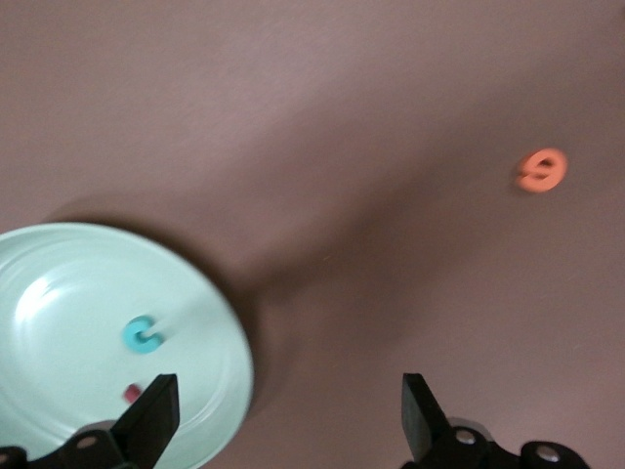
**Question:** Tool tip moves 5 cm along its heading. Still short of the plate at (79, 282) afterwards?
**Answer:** yes

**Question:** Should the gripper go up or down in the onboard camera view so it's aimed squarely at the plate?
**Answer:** That's a move up.

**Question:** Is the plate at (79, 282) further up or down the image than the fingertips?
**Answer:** In the image, the plate at (79, 282) appears further up.

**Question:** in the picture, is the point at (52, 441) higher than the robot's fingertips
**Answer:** No.

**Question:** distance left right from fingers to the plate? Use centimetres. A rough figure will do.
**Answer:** For the plate: 14 cm left.

